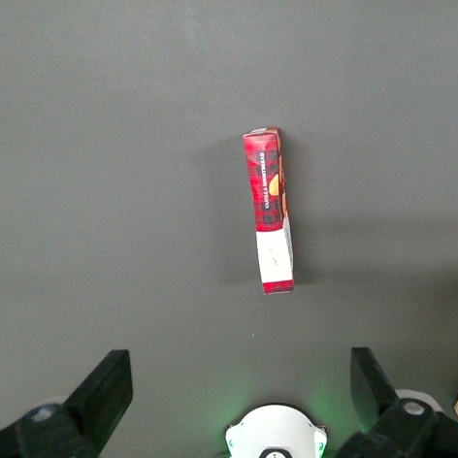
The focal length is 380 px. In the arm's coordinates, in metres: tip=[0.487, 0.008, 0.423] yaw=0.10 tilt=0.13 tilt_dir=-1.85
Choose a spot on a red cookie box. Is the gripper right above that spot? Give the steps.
Red cookie box: pixel (271, 212)
Going straight down, the gripper lands at: (266, 200)
Gap right in the picture ≈ 0.005 m
Gap up in the picture ≈ -0.016 m
Picture right, in the arm's axes = (cos(yaw), sin(yaw)) = (cos(0.10), sin(0.10)) = (0.995, 0.100)
Picture up, in the arm's axes = (-sin(yaw), cos(yaw)) = (-0.100, 0.995)
Move = gap right × picture right + gap up × picture up = 0.005 × (0.995, 0.100) + (-0.016) × (-0.100, 0.995) = (0.007, -0.015) m
Goal = tip + move = (0.487, 0.008) + (0.007, -0.015) = (0.494, -0.007) m
Length of the move = √(0.007² + (-0.015)²) = 0.017 m
Lined up (within 0.02 m)? 0.017 < 0.02, so yes
